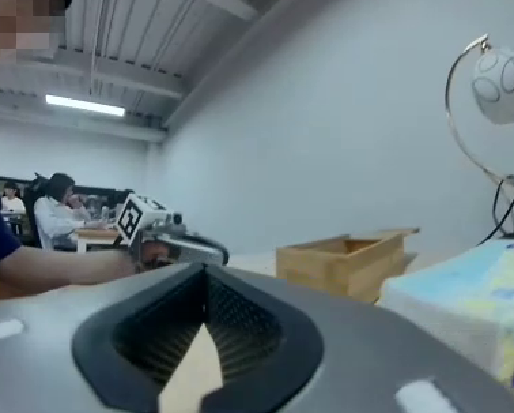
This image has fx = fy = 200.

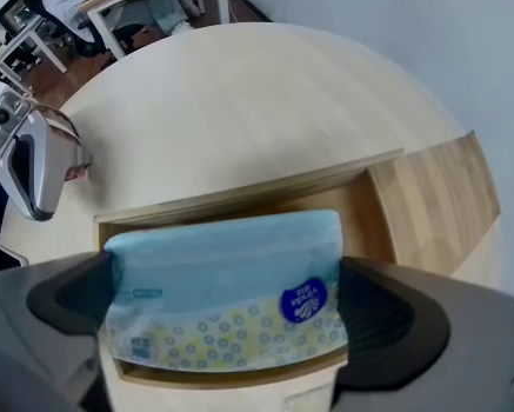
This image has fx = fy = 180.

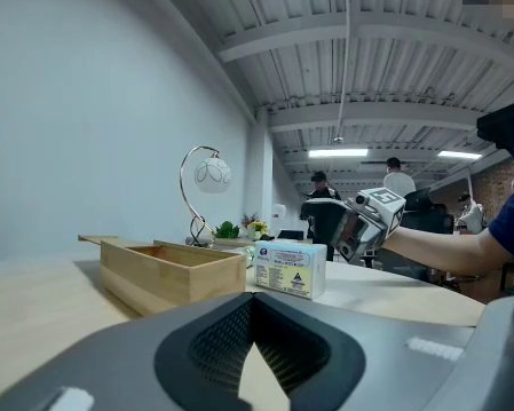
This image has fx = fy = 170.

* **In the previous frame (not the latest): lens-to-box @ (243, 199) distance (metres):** 0.1
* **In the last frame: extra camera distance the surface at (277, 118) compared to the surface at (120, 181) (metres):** 1.9
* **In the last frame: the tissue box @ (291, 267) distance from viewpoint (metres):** 0.3
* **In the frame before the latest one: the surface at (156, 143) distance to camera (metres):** 0.2
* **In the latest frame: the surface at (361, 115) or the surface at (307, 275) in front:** surface at (307, 275)
